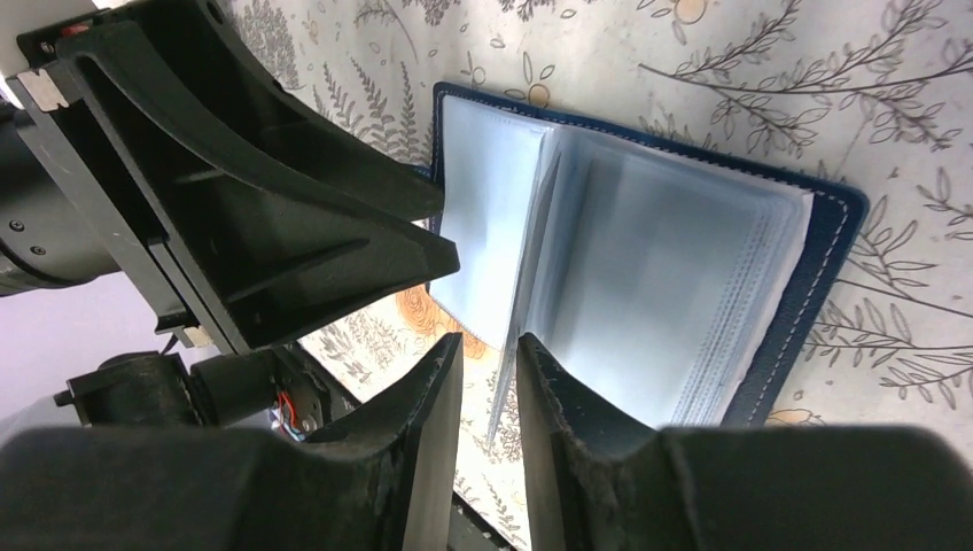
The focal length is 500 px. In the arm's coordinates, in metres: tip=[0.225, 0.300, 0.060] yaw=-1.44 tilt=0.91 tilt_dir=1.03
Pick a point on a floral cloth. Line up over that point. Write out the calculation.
Floral cloth: pixel (812, 86)
Spot straight below the gripper: (588, 295)
Offset right in the image ≈ 0.059 m
Offset up in the image ≈ 0.072 m
Image right, in the arm's axes = (cos(yaw), sin(yaw)) = (cos(-1.44), sin(-1.44)) = (0.130, -0.991)
Image up, in the arm's axes = (-sin(yaw), cos(yaw)) = (0.991, 0.130)
Move = offset right × image right + offset up × image up = 0.059 × (0.130, -0.991) + 0.072 × (0.991, 0.130) = (0.079, -0.049) m
Goal = tip + move = (0.225, 0.300) + (0.079, -0.049) = (0.304, 0.251) m
Length of the move = √(0.079² + (-0.049)²) = 0.093 m
Lined up already (within 0.02 m)? 0.093 ≥ 0.02, so no
